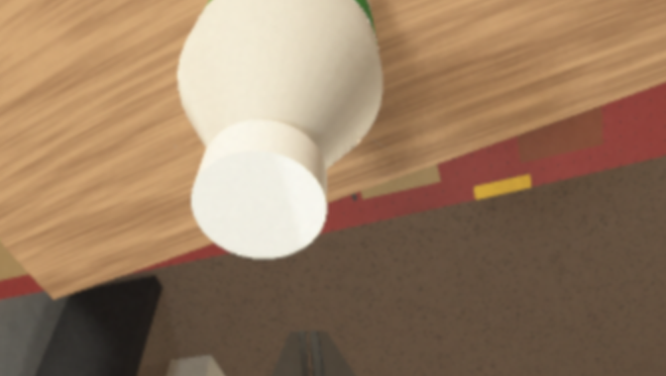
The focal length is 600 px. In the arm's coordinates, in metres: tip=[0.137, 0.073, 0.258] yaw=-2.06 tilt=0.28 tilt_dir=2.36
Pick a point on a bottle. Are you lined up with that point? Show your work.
Bottle: at (279, 83)
Spot straight below the gripper: (322, 45)
Offset right in the image ≈ -0.011 m
Offset up in the image ≈ 0.059 m, after correcting for the viewing angle (in raw pixels, the point is below the landing spot)
Image right, in the arm's axes = (cos(yaw), sin(yaw)) = (cos(-2.06), sin(-2.06)) = (-0.470, -0.883)
Image up, in the arm's axes = (-sin(yaw), cos(yaw)) = (0.883, -0.470)
Move = offset right × image right + offset up × image up = -0.011 × (-0.470, -0.883) + 0.059 × (0.883, -0.470) = (0.057, -0.018) m
New position = tip + move = (0.137, 0.073) + (0.057, -0.018) = (0.194, 0.055) m
Distance to move = √(0.057² + (-0.018)²) = 0.060 m
Lined up (within 0.02 m)? 0.060 ≥ 0.02, so no
